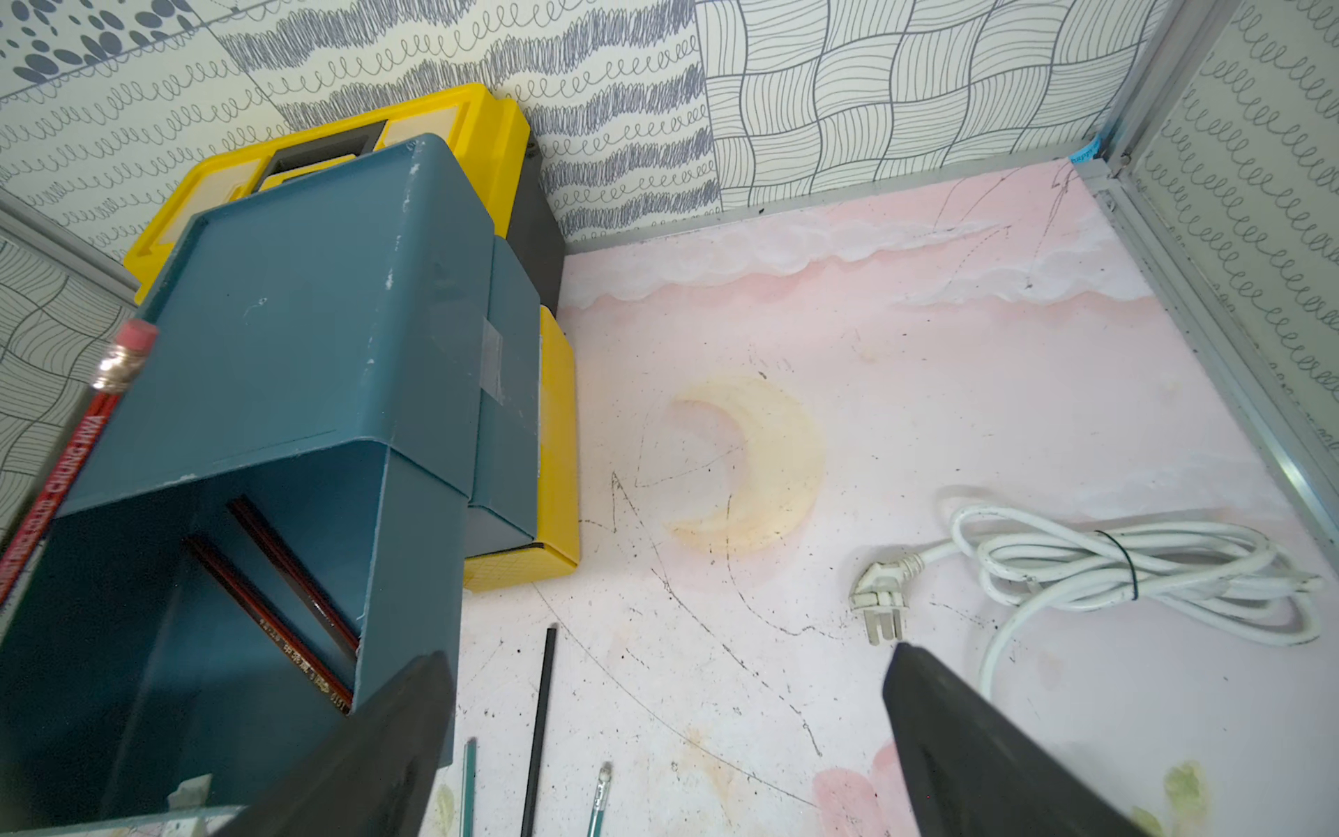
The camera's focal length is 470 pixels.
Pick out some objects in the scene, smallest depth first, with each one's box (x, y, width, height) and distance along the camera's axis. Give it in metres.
- red pencil: [183, 533, 170, 181]; 0.241 m
- red pencil: [227, 495, 132, 167]; 0.242 m
- yellow plastic toolbox: [124, 84, 414, 219]; 0.395 m

